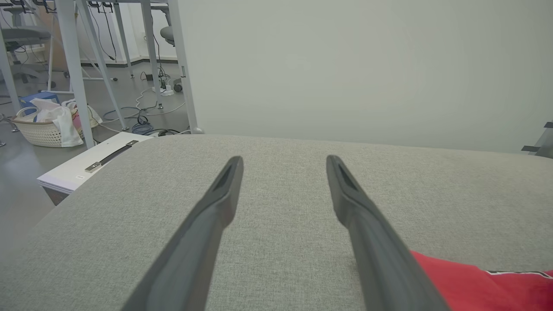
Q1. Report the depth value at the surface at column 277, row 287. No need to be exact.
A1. 21 cm

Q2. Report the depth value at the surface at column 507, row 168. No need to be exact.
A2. 41 cm

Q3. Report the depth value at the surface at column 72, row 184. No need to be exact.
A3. 60 cm

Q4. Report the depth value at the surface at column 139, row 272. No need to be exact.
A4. 22 cm

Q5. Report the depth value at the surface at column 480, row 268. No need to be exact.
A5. 23 cm

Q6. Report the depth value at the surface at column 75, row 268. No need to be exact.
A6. 21 cm

